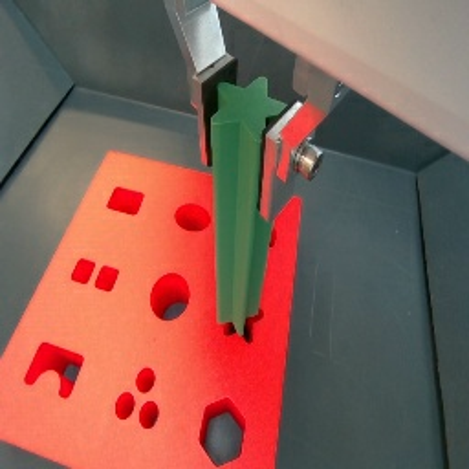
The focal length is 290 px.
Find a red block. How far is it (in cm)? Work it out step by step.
Pixel: (119, 356)
Endpoints: (30, 303), (287, 329)
Size in pixels = √((287 - 30)² + (329 - 303)²) = 258 px
Physical size ≈ 22.7 cm
Depth = focal length · physical size / size in pixels = 290 · 22.7 / 258 = 25.5 cm
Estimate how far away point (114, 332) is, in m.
0.242
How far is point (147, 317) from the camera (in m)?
0.248
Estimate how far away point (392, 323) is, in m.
0.300
